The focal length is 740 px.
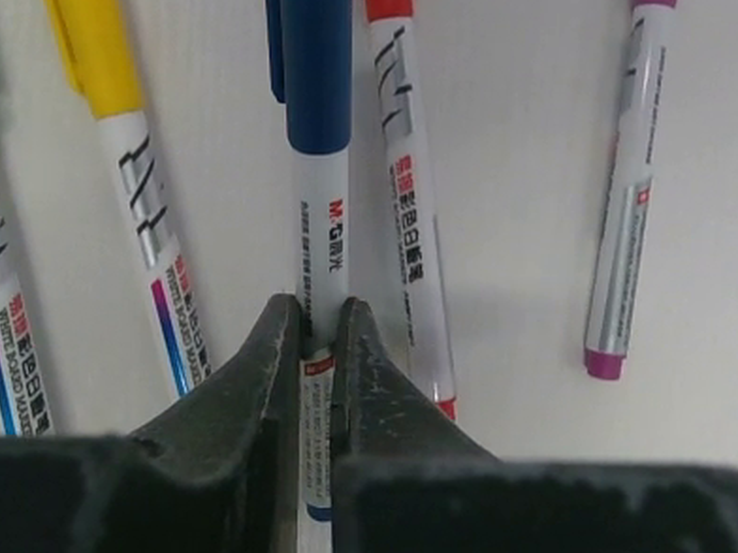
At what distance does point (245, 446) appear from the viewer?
0.255ft

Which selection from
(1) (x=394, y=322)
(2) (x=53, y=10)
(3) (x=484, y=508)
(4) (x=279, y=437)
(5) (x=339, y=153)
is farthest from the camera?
(1) (x=394, y=322)

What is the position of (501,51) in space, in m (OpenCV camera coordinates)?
(0.034, -0.058, 0.186)

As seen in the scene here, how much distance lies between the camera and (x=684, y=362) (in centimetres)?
21.9

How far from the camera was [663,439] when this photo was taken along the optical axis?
0.723 feet

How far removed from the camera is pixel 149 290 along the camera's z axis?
0.161 m

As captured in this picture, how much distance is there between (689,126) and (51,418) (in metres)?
0.183

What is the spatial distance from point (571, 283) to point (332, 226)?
0.095 m

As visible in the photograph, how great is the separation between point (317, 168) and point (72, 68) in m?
0.066

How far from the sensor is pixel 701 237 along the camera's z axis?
0.214m

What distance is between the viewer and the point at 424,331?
0.183 meters

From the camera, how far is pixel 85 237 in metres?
0.161

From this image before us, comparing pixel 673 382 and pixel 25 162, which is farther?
pixel 673 382

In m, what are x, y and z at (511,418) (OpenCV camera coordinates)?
(0.038, 0.038, 0.203)

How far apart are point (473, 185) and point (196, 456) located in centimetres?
12.9

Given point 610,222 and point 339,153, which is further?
point 610,222

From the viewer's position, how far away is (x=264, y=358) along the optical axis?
0.358ft

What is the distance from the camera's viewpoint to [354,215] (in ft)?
0.588

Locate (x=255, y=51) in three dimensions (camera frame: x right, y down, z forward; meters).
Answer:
(-0.026, -0.052, 0.167)

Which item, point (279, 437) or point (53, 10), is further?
point (53, 10)

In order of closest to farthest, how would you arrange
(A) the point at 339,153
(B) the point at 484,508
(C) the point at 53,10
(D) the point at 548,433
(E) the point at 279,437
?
(B) the point at 484,508 → (E) the point at 279,437 → (A) the point at 339,153 → (C) the point at 53,10 → (D) the point at 548,433

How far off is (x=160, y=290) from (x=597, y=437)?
0.423ft

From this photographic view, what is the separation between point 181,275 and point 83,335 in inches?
1.02
